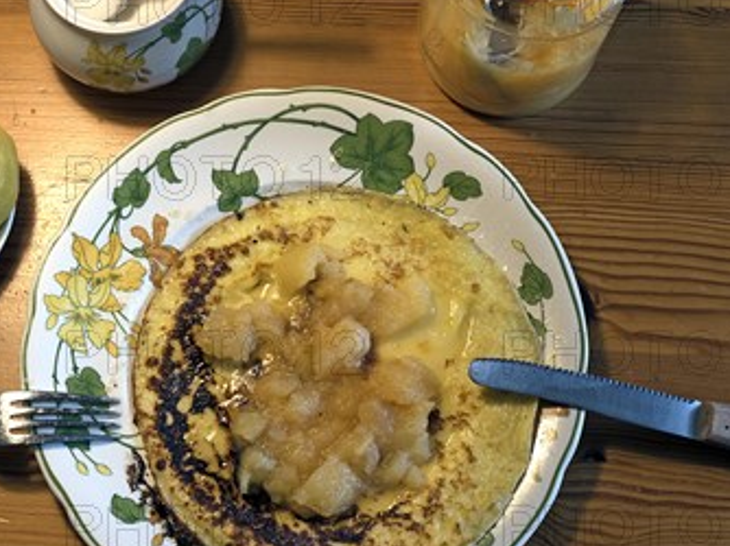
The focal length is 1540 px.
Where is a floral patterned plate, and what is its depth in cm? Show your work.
Position in the image: (206, 193)
Edges: (62, 503), (473, 145)
Apparent span = sqrt((473 - 62)^2 + (503 - 145)^2) = 545 px
Actual span: about 24.4 cm
Distance = focal length * actual span / apparent span = 1540 * 24.4 / 545 = 68.9 cm
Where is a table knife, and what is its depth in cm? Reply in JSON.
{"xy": [707, 422], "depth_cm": 68.0}
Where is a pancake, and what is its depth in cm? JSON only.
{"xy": [331, 396], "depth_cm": 67.2}
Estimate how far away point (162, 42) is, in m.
0.682
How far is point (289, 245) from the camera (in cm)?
70.2
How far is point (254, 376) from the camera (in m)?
0.686
